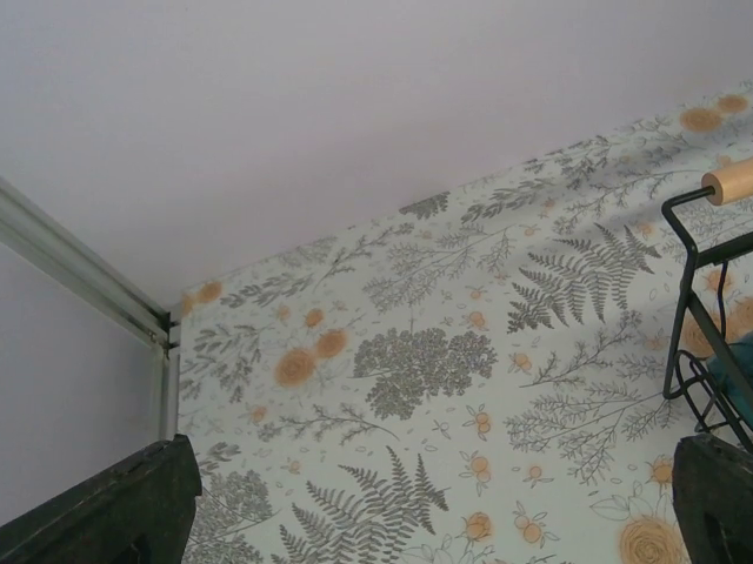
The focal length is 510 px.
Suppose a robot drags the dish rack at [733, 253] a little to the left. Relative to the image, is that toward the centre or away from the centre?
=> toward the centre
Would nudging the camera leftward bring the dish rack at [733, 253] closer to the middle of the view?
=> no
